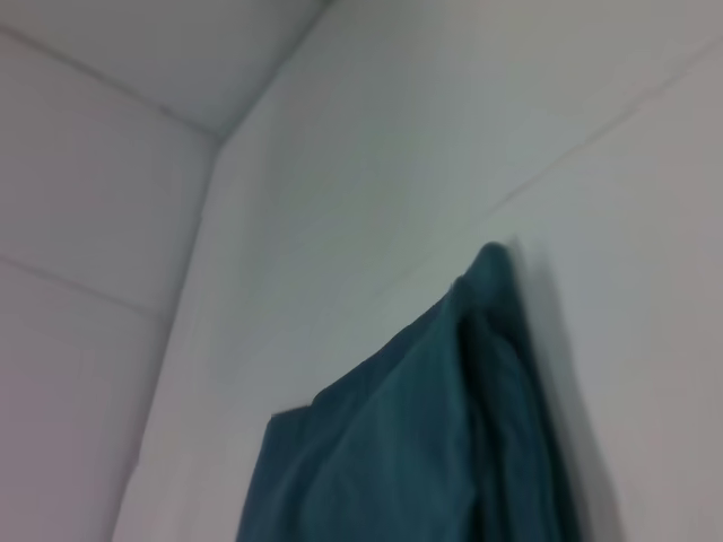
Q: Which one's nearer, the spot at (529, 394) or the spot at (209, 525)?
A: the spot at (529, 394)
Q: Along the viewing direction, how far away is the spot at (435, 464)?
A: 0.335 metres
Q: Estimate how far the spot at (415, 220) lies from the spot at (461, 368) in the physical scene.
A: 0.198 metres
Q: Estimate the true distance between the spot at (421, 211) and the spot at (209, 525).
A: 0.342 metres
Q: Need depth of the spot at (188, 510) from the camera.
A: 0.676 metres
